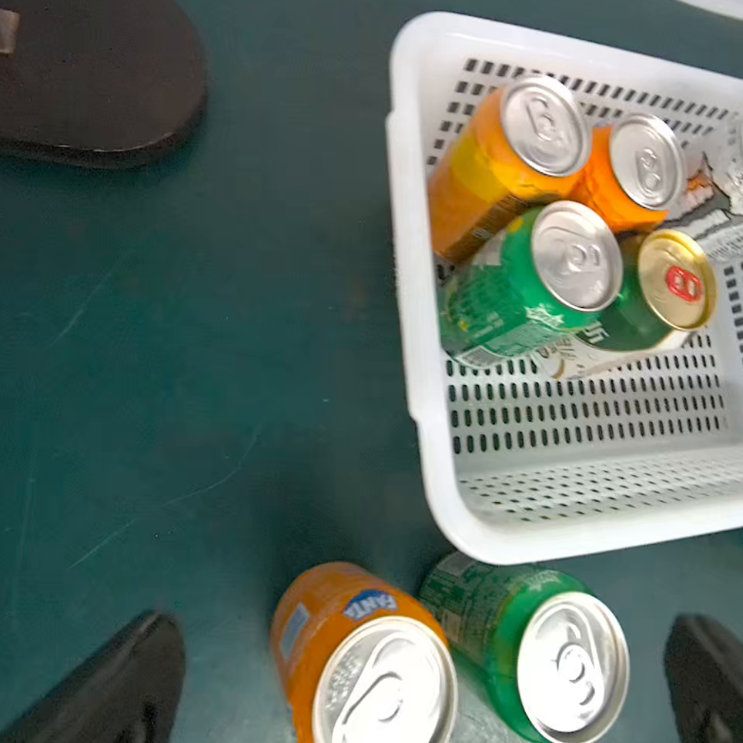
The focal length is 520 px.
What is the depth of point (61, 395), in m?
0.266
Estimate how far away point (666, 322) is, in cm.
26.5
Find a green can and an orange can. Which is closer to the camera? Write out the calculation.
Green can: pixel (533, 634), depth: about 21.4 cm
Orange can: pixel (359, 647), depth: about 18.6 cm
Depths: 18.6 < 21.4
Closer: orange can
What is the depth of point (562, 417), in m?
0.365
